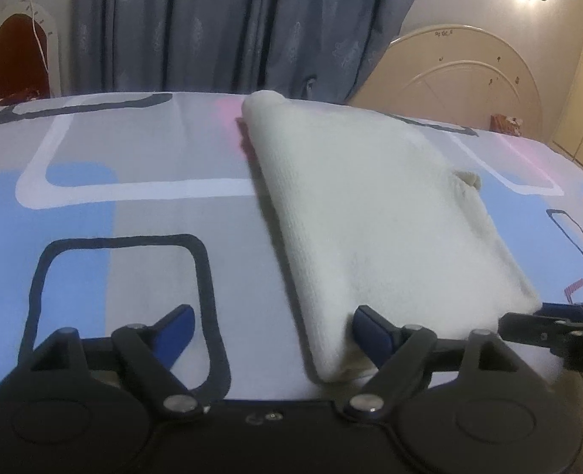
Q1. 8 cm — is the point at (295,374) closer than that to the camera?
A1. no

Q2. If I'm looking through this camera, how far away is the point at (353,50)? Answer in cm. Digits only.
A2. 107.9

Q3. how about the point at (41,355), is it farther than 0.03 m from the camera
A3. yes

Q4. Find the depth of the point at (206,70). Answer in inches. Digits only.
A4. 41.4

